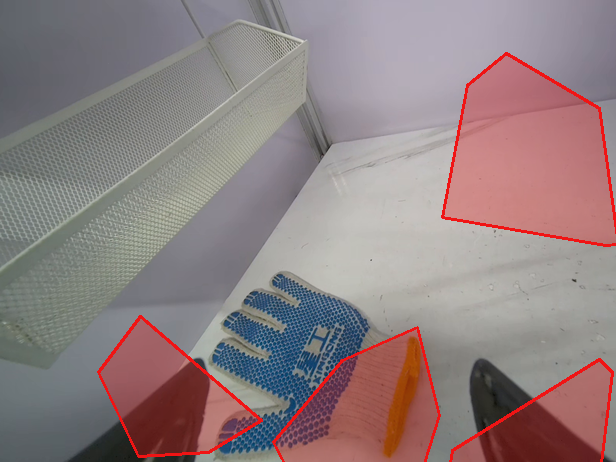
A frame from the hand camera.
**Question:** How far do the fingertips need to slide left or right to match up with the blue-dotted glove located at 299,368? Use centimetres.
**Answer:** 3.6 centimetres left

